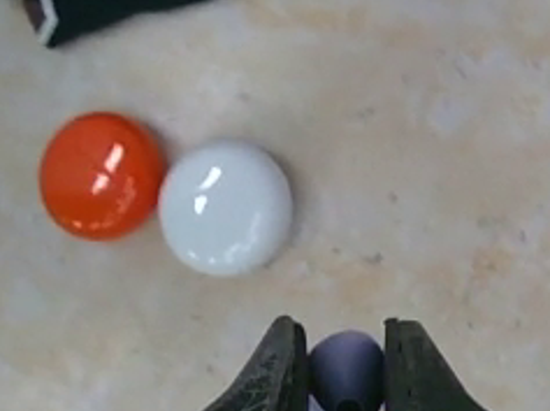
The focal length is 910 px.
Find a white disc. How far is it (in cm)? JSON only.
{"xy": [223, 198], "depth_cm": 32.3}
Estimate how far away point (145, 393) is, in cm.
34.5
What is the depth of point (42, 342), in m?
0.357
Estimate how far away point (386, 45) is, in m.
0.336
